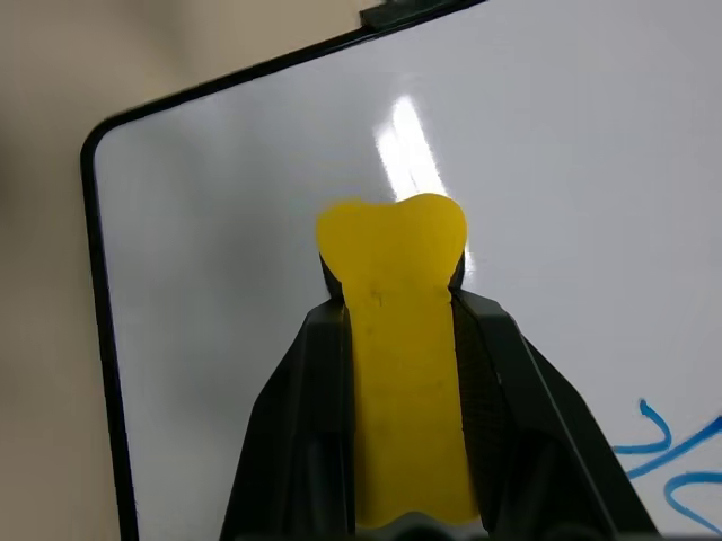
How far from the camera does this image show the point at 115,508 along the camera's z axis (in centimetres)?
11.6

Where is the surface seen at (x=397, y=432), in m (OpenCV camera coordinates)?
(0.008, 0.029, 0.080)

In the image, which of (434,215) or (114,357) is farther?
(114,357)

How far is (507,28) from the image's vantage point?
134mm

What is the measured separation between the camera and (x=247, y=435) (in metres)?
0.06

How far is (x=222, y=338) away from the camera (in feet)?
0.40

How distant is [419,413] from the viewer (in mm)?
81

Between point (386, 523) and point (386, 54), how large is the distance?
0.13 meters

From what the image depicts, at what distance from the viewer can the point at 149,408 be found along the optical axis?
0.12 m

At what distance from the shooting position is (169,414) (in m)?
0.12

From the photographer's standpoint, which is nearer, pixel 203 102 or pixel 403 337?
pixel 403 337

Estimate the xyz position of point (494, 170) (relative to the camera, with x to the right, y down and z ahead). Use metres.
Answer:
(0.039, -0.028, 0.125)

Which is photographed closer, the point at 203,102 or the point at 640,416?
the point at 640,416

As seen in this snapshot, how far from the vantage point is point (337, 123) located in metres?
0.13

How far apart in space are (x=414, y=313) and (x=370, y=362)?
0.51 inches

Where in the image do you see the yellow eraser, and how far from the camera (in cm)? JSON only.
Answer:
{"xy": [396, 327], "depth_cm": 8.6}

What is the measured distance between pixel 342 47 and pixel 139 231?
0.08m

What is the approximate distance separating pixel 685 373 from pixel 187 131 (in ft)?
0.50
